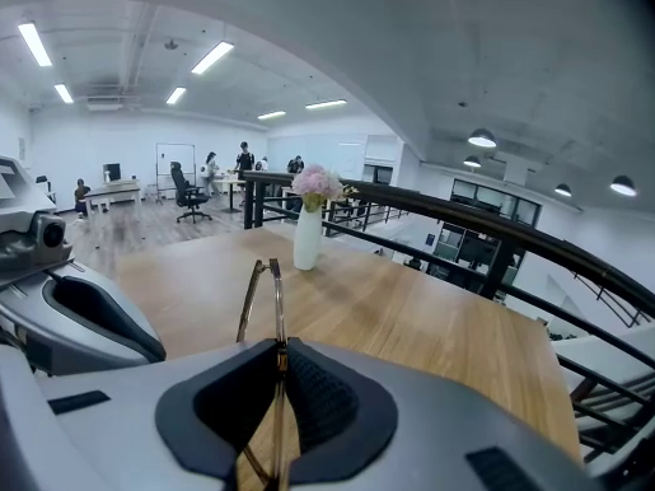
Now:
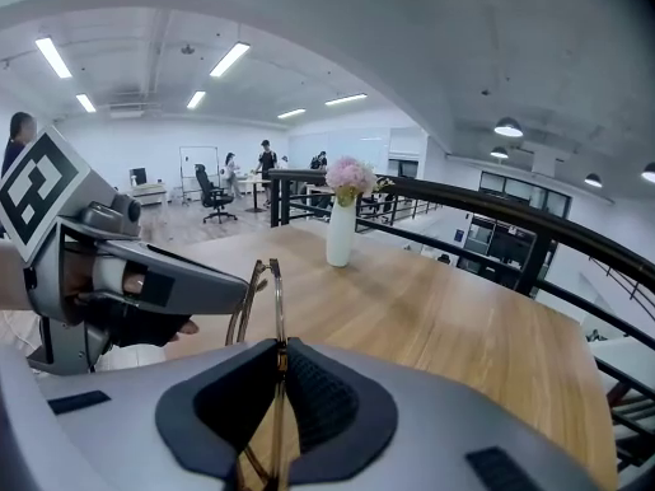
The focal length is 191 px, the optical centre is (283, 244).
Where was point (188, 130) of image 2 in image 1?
[166, 126]
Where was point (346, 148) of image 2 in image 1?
[324, 152]
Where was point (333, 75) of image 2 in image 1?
[315, 80]
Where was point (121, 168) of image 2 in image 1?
[94, 163]
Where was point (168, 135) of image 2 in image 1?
[145, 130]
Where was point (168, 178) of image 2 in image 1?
[143, 175]
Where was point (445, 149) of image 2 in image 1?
[420, 157]
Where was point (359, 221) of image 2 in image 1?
[329, 226]
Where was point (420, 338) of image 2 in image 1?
[379, 340]
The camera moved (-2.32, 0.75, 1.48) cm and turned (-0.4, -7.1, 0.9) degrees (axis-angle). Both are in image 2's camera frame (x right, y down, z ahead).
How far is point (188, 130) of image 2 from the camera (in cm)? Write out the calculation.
Same point in image 1: (166, 126)
Lens distortion: too large to triangulate
Depth ≈ 487.1 cm
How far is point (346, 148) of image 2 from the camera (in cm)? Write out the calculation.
Same point in image 1: (324, 152)
Lens distortion: too large to triangulate
Depth ≈ 485.1 cm
